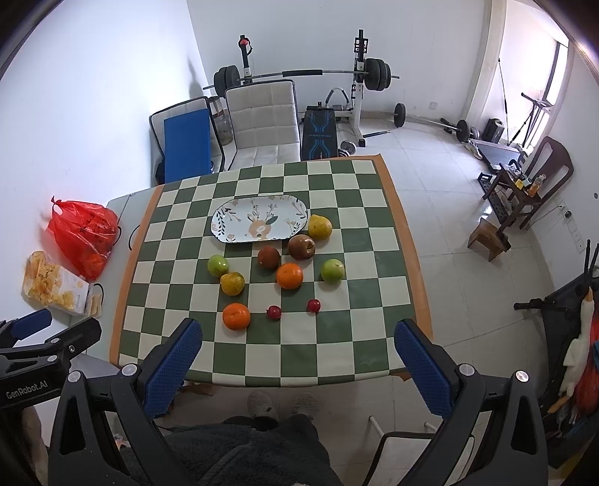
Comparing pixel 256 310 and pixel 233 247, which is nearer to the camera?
pixel 256 310

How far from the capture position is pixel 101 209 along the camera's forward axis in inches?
24.98

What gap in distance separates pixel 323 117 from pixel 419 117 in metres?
1.318

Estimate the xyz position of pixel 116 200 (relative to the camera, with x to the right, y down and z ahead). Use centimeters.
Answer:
(-82.3, -24.3, 79.0)

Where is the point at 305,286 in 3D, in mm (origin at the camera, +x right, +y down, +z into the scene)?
(19, 78, 548)

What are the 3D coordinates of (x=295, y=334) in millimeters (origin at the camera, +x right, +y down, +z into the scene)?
(-5, 180, 494)

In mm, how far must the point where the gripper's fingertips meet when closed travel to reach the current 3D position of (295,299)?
411

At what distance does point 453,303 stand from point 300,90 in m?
2.301

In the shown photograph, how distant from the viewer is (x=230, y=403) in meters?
0.993

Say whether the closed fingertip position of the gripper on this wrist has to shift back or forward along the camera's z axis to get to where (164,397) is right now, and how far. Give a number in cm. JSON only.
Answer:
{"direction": "back", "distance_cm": 5.9}

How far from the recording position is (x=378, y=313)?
0.502 metres

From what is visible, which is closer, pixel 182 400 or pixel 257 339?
pixel 257 339

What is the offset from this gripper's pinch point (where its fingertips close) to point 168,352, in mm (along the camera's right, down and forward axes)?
(-58, 7, -46)

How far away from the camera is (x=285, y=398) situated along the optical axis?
39.41 inches

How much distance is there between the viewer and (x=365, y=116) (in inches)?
87.23

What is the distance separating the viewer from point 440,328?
1112mm

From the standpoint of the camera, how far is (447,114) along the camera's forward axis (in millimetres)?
2018

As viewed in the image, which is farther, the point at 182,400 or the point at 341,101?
the point at 341,101

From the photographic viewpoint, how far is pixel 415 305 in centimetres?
49.9

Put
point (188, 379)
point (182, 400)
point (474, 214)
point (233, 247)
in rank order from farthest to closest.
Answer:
point (474, 214), point (182, 400), point (233, 247), point (188, 379)

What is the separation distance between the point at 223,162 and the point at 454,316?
1.725 meters

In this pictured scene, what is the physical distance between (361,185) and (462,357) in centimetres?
117.3

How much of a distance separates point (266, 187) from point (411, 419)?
1.304m

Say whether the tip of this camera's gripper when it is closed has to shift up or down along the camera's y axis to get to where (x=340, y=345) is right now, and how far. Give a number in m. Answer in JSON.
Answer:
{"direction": "down", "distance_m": 0.164}

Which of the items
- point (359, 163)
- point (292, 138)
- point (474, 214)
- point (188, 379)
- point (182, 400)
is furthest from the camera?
point (474, 214)

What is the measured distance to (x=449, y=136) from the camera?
207.1cm

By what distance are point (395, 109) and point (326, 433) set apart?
2.900m
